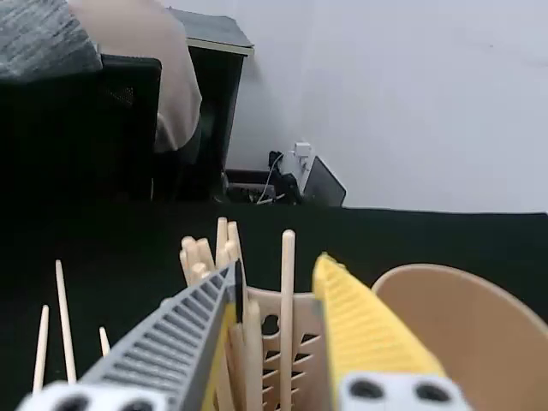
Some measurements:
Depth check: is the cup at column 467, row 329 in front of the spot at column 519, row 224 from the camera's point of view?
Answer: Yes
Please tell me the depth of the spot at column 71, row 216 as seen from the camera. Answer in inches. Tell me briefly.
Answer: The estimated depth of the spot at column 71, row 216 from the camera is 17.2 in.
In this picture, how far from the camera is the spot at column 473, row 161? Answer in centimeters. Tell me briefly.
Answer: The z-distance from the camera to the spot at column 473, row 161 is 83.1 cm.
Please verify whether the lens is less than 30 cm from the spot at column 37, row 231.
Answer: No
